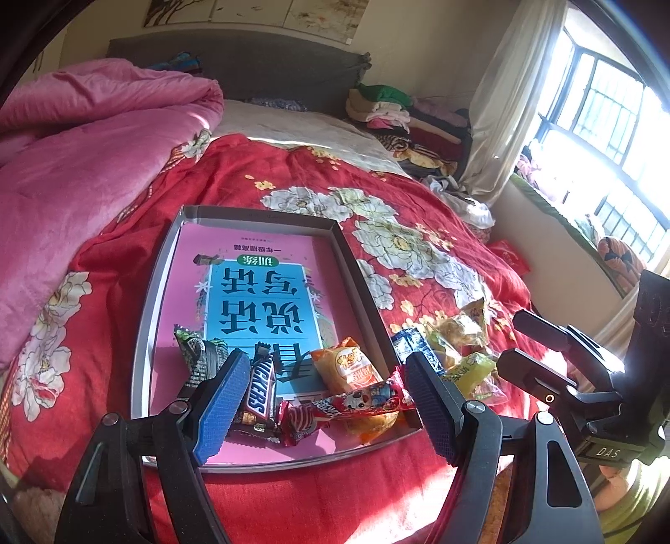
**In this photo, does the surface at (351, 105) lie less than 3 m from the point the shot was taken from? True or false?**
True.

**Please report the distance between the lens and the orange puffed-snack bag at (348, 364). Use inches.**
8.5 in.

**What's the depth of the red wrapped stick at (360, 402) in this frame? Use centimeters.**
16.9 cm.

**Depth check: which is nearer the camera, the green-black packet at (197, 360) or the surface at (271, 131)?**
The green-black packet at (197, 360).

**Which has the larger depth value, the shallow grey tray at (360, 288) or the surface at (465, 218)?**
The surface at (465, 218).

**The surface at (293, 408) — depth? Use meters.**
0.184 m.

